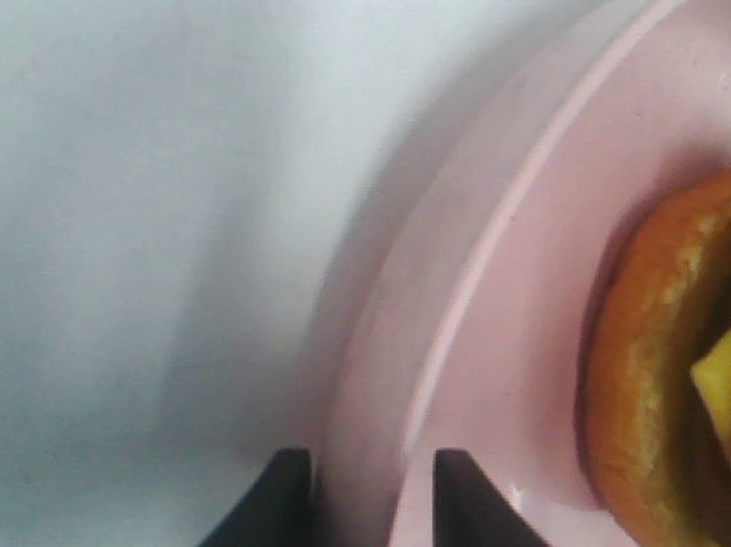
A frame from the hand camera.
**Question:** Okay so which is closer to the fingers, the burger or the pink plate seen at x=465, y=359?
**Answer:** pink plate

